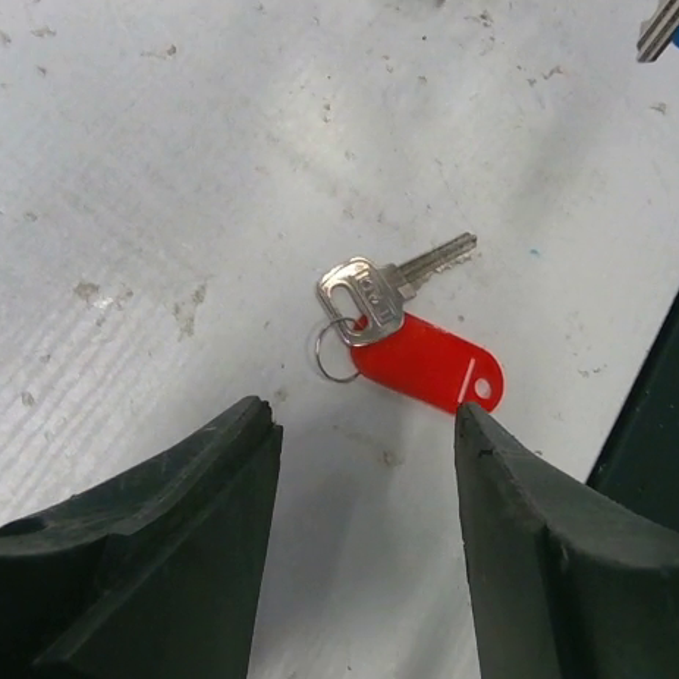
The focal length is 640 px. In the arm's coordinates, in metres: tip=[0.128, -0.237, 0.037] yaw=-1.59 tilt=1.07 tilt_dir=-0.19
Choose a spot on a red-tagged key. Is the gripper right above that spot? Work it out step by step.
Red-tagged key: pixel (424, 361)
Going straight down, the gripper lands at: (333, 415)
Offset right in the image ≈ 0.026 m
Offset up in the image ≈ 0.016 m
Image right, in the arm's axes = (cos(yaw), sin(yaw)) = (cos(-1.59), sin(-1.59)) = (-0.019, -1.000)
Image up, in the arm's axes = (-sin(yaw), cos(yaw)) = (1.000, -0.019)
Move = offset right · image right + offset up · image up = 0.026 · (-0.019, -1.000) + 0.016 · (1.000, -0.019) = (0.016, -0.026) m
Goal = tip + move = (0.128, -0.237) + (0.016, -0.026) = (0.144, -0.263) m
Length of the move = √(0.016² + (-0.026)²) = 0.031 m
Lined up (within 0.02 m)? 0.031 ≥ 0.02, so no
